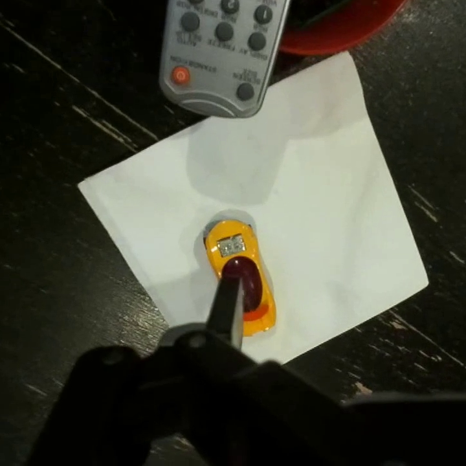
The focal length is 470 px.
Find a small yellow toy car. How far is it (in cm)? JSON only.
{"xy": [230, 243], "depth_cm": 27.5}
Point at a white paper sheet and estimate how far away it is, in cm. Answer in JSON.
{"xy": [282, 169], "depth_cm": 28.2}
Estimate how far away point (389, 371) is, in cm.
34.5
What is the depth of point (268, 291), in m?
0.289
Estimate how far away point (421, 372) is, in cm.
35.2
